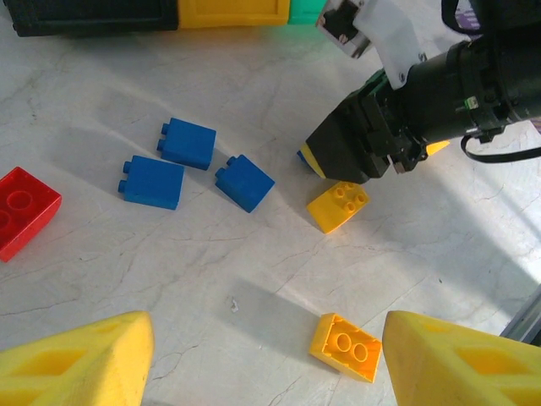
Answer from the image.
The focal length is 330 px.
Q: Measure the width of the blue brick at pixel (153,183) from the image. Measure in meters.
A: 0.038m
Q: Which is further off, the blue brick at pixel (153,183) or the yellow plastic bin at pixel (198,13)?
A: The yellow plastic bin
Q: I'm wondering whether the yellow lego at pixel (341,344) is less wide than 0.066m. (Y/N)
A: Y
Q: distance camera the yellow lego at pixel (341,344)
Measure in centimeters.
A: 25.0cm
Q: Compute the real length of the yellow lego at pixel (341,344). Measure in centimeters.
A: 5.1cm
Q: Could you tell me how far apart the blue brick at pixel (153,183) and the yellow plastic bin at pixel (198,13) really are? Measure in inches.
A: 6.4in
